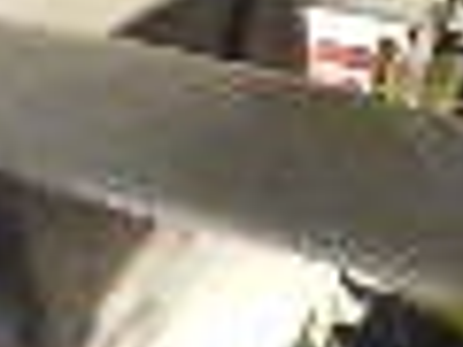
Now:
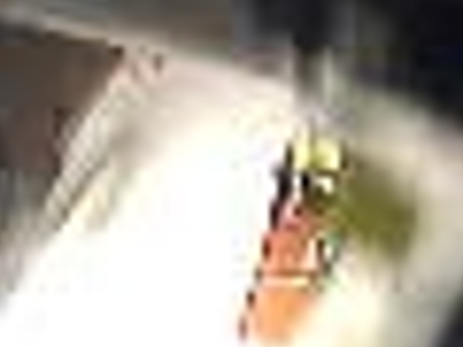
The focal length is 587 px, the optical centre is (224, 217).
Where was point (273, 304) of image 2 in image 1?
out of view
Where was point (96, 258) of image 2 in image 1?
out of view
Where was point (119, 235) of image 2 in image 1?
out of view
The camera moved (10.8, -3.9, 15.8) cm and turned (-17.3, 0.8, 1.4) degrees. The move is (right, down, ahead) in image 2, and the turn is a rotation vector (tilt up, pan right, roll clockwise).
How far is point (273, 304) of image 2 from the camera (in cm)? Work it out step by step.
Same point in image 1: out of view, so can't triangulate
Depth: about 567.0 cm
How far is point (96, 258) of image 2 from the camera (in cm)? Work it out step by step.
Same point in image 1: out of view, so can't triangulate
Depth: about 560.8 cm
